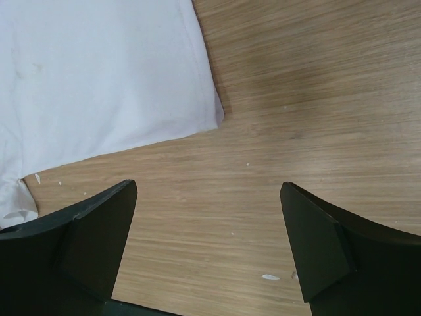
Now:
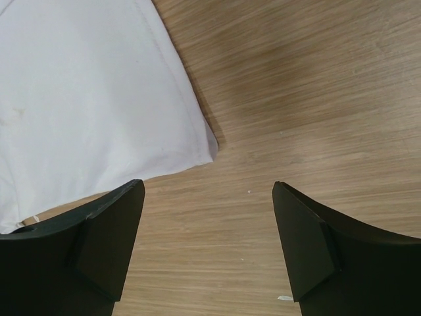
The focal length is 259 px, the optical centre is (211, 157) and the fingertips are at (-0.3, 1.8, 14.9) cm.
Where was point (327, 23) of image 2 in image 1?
[341, 3]
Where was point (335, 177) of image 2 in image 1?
[331, 155]
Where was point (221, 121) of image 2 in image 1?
[230, 91]
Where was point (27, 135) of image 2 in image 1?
[42, 91]
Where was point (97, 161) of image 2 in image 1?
[106, 122]
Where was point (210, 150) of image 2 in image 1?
[216, 118]
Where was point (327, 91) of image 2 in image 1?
[333, 69]
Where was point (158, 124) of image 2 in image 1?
[170, 89]
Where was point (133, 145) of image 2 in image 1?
[142, 108]
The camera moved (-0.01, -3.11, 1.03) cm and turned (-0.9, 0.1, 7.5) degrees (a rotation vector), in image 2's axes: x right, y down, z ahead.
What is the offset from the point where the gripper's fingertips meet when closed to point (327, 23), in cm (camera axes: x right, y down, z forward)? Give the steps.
In image 1: (341, 3)
Lens distortion: small
With the camera's turn undone = (341, 3) rotated by (0.9, -0.1, -7.5) degrees = (320, -18)
Parallax in y = -18 - 23 = -41 px
Pixels from centre = -18 - 157 = -175 px
Depth = (focal length * move down - pixels from centre * move ahead) / parallax = (259 * (-3.11) - (-175) * 1.03) / (-41) = (-805.49 - (-180.25)) / (-41) = -625.24 / (-41) = 15.2 cm
Right of the camera ≈ 6.9 cm
Down from the camera ≈ -8.0 cm
Offset = (right, down, depth) - fingertips = (6.9, -8.0, 15.2) - (-0.3, 1.8, 14.9) = (7.2, -9.8, 0.3) cm
Would the fingertips close on that exact spot? no
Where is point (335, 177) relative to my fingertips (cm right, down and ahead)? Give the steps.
In image 1: (331, 155)
Lens distortion: small
With the camera's turn undone = (331, 155) rotated by (0.9, -0.1, -7.5) degrees = (329, 135)
Parallax in y = 135 - 177 = -42 px
Pixels from centre = 135 - 157 = -22 px
Depth = (focal length * move down - pixels from centre * move ahead) / parallax = (259 * (-3.11) - (-22) * 1.03) / (-42) = (-805.49 - (-22.66)) / (-42) = -782.83 / (-42) = 18.6 cm
Right of the camera = (x - centre x) * depth / focal length = (335 - 211) * 18.6 / 259 = 8.9 cm
Down from the camera = (y - centre y) * depth / focal length = (177 - 157) * 18.6 / 259 = 1.4 cm
Offset = (right, down, depth) - fingertips = (8.9, 1.4, 18.6) - (-0.3, 1.8, 14.9) = (9.2, -0.4, 3.7) cm
Would the fingertips close on that exact spot? no
